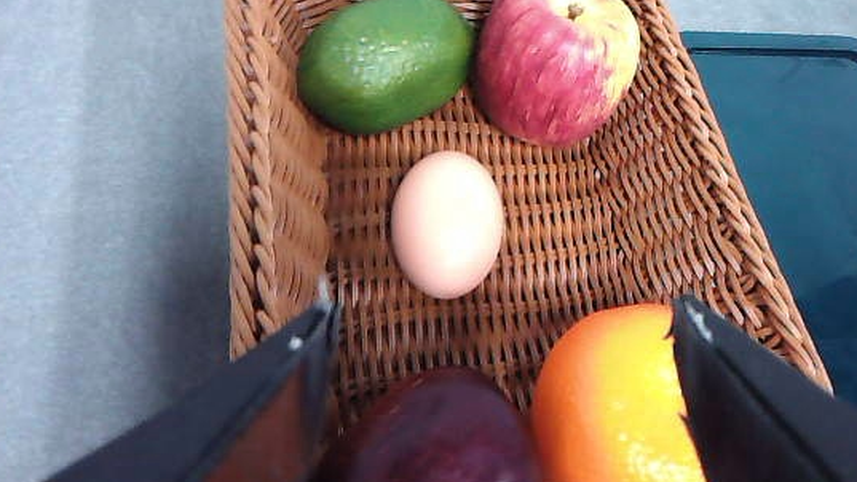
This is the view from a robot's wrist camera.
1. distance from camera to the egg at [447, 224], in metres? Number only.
0.270
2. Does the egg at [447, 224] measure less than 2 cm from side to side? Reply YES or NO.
NO
